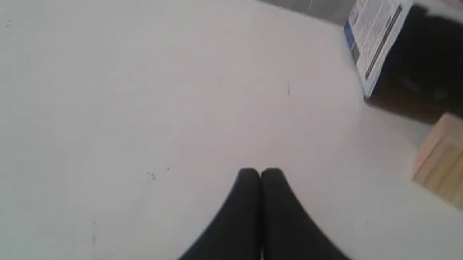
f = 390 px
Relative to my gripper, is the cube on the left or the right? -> right
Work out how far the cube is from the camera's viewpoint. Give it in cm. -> 40.7 cm
